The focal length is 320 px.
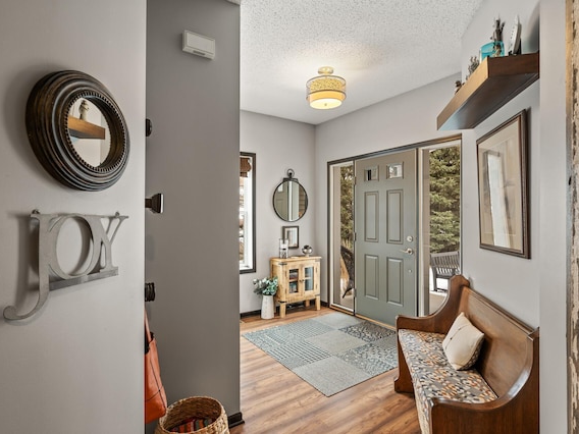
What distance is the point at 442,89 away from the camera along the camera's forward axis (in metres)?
3.29

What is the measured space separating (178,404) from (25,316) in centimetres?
134

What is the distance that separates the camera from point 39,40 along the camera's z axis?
81 cm

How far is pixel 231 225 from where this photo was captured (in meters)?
2.10

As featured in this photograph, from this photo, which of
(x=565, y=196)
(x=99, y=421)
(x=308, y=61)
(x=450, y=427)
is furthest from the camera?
(x=308, y=61)

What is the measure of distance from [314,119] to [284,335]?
10.1 ft

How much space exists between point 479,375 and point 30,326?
216 cm

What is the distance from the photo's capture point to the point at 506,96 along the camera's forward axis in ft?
5.58

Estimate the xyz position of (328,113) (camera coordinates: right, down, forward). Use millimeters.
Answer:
(557, -1462, 4512)

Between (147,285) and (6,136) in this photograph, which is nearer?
(6,136)

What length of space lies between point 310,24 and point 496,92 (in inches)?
57.2

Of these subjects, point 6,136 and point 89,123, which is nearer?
point 6,136

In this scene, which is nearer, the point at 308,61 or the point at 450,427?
the point at 450,427

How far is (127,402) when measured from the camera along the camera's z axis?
1.14 metres

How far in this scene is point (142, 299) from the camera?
1298 mm

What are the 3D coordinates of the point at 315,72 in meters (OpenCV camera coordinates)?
(0.27, -1.47, 3.26)

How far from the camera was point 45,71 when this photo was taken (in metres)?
0.82

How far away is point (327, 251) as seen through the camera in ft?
15.9

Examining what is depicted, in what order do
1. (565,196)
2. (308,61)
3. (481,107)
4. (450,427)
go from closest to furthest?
(565,196) < (450,427) < (481,107) < (308,61)

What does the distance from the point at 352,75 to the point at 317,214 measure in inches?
87.1

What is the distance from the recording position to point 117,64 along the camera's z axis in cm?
110

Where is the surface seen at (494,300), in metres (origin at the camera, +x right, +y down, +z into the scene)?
(1.30, 0.53, 2.00)

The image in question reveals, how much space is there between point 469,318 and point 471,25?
7.07 ft
